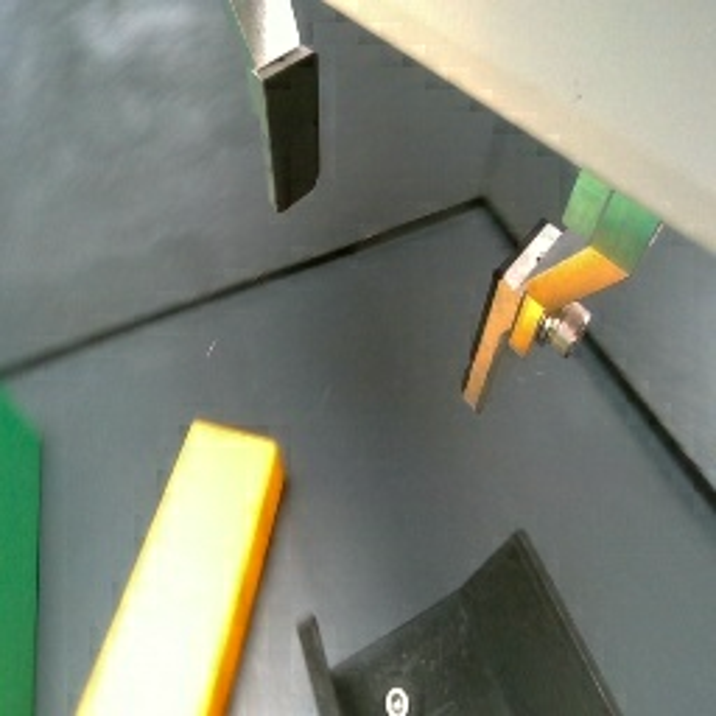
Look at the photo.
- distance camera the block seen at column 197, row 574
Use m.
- 0.198 m
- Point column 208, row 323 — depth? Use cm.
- 31.6 cm
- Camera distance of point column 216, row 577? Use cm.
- 19.8 cm
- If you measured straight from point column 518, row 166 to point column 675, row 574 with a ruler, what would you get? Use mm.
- 239 mm
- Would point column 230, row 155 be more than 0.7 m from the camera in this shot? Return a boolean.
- false
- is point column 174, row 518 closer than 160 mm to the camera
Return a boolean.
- false
